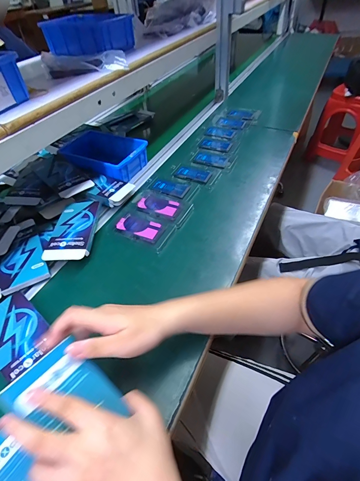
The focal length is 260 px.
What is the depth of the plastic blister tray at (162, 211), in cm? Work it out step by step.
Edges: (135, 197), (185, 218)
True size ≈ 11.9 cm
Size in pixels = √((185 − 135)² + (218 − 197)²) = 54 px
Distance = focal length × true size ÷ size in pixels = 260 × 11.9 ÷ 54 = 57.3 cm
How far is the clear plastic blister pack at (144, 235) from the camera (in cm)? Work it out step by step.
Edges: (120, 217), (167, 240)
True size ≈ 10.4 cm
Size in pixels = √((167 − 120)² + (240 − 217)²) = 52 px
Distance = focal length × true size ÷ size in pixels = 260 × 10.4 ÷ 52 = 52.0 cm
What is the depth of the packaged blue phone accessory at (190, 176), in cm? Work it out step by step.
Edges: (176, 170), (209, 178)
True size ≈ 8.5 cm
Size in pixels = √((209 − 176)² + (178 − 170)²) = 34 px
Distance = focal length × true size ÷ size in pixels = 260 × 8.5 ÷ 34 = 65.0 cm
